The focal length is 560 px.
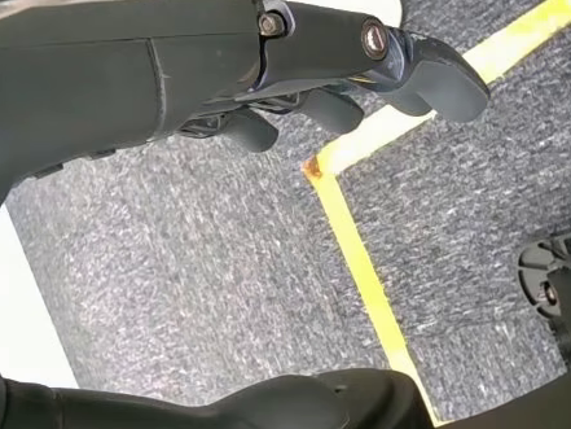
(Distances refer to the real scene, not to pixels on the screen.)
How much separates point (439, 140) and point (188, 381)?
0.864m

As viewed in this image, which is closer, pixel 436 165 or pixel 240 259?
pixel 436 165

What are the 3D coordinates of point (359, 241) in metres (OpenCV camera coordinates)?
(0.114, 0.042, 0.847)

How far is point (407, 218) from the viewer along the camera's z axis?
77.7 centimetres

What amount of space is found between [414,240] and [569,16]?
337 mm

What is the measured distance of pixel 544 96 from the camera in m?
0.611

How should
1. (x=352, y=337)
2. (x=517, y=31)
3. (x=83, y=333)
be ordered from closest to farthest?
(x=517, y=31)
(x=352, y=337)
(x=83, y=333)

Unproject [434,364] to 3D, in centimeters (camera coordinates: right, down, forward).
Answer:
(22.1, 22.3, 79.9)

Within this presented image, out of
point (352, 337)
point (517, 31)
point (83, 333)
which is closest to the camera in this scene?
point (517, 31)

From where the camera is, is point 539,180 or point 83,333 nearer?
point 539,180

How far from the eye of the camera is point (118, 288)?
1.415 meters

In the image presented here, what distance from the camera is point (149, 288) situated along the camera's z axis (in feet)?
4.296

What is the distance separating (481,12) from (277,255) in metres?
0.515

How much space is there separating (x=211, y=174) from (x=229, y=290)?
0.230 meters

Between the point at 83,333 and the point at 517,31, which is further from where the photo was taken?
the point at 83,333

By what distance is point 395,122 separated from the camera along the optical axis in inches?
29.85

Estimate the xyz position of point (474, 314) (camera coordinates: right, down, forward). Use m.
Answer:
(0.258, 0.136, 0.733)

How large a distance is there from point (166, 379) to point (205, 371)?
18.0cm

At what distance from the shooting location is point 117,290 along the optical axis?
1420 millimetres

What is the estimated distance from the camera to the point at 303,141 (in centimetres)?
88.3

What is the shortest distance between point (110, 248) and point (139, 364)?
1.010ft

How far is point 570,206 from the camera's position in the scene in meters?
0.614

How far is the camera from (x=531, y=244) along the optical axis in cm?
65.0
